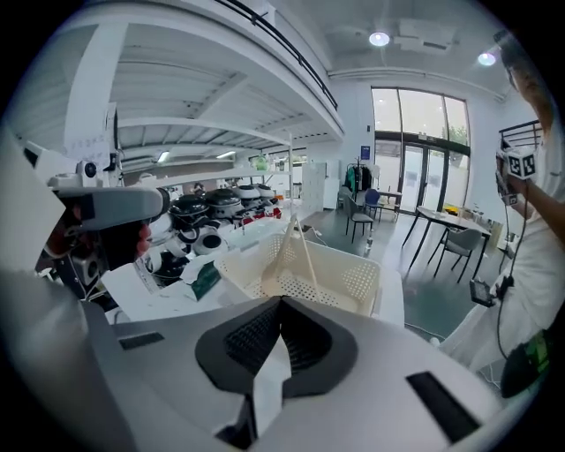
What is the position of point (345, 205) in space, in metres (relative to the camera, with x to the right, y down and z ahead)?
(1.105, -0.450, 2.216)

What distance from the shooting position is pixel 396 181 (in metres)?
3.570

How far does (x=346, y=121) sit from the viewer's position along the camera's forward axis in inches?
139.10

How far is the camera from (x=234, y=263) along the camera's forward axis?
37.1 centimetres

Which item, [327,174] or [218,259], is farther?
[327,174]

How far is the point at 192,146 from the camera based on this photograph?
1236 mm

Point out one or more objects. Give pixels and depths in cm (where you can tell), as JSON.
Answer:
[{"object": "basket", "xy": [349, 275], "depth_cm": 35.4}, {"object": "leaning hanger", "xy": [294, 249]}]

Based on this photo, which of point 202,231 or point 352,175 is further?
point 352,175

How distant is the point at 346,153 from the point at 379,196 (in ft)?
6.402

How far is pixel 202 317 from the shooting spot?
0.068 metres

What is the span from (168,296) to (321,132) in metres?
5.327

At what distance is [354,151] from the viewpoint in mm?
3815

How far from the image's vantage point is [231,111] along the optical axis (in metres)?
2.150

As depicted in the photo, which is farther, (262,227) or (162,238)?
(262,227)

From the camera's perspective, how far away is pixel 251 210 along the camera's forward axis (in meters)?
1.438

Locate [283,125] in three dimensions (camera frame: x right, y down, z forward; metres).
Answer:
(0.018, -2.747, 2.970)

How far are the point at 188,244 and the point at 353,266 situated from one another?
1051mm

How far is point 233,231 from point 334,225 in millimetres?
2349
